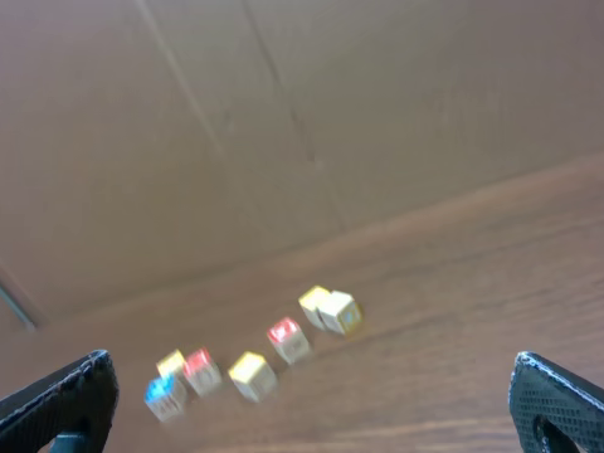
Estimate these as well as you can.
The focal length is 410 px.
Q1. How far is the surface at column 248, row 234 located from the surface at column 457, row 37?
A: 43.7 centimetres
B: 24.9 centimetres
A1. A

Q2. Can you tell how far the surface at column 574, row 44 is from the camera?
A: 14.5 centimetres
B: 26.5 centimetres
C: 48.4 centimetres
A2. C

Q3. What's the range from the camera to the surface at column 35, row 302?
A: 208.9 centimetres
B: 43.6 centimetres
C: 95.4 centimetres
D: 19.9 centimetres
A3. C

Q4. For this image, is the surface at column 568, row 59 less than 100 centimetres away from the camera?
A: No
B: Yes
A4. B

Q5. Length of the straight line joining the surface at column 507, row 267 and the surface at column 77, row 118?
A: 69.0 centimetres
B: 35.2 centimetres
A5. A

